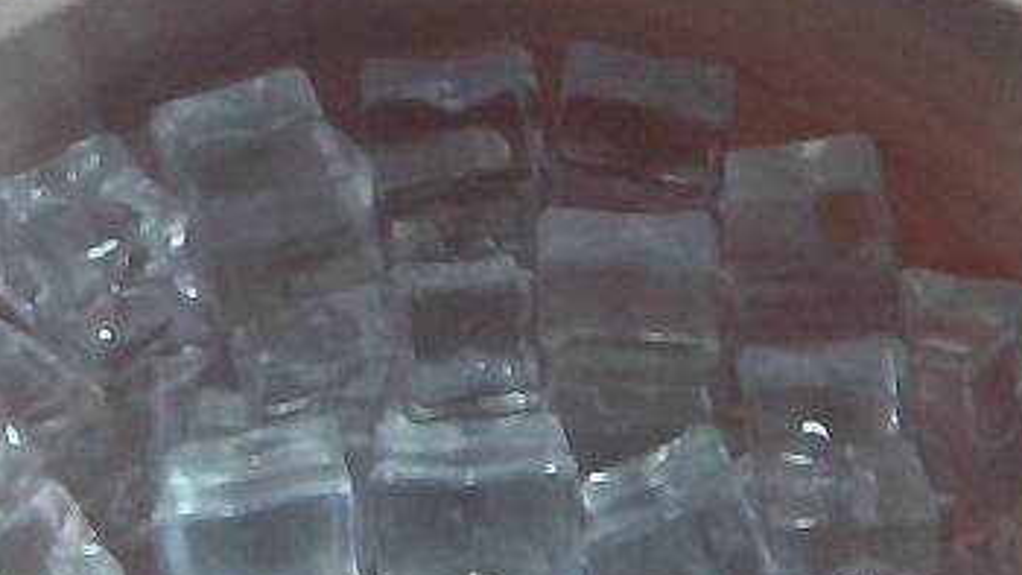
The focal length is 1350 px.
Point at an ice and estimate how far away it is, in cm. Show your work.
Position in the image: (474, 509)
Opposite edges: (372, 529), (577, 524)
Size in pixels = √((577 − 372)² + (529 − 524)²) = 205 px
Actual size ≈ 2.5 cm
Depth = focal length × actual size / size in pixels = 1350 × 2.5 / 205 = 16.5 cm
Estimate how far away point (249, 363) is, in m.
0.17
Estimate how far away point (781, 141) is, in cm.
17.6
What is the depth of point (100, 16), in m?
0.13
